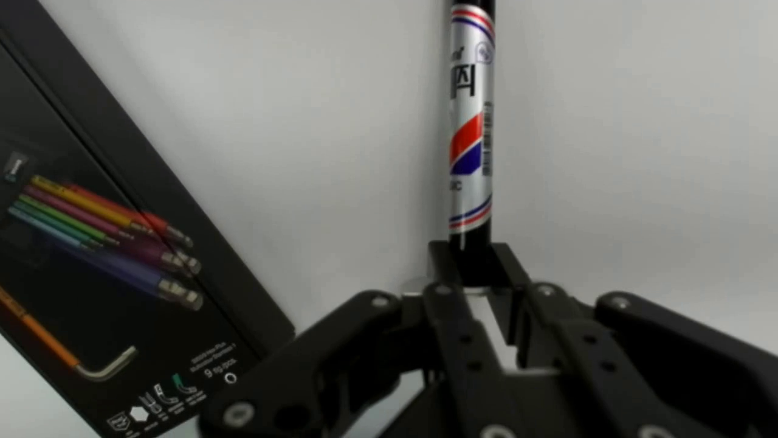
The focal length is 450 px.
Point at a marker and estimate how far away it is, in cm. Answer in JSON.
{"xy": [471, 53], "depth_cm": 16.0}
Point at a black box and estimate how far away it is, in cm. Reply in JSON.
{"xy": [141, 317], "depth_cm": 18.3}
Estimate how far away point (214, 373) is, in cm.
18.9
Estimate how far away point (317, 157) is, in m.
0.194
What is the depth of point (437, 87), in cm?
18.2
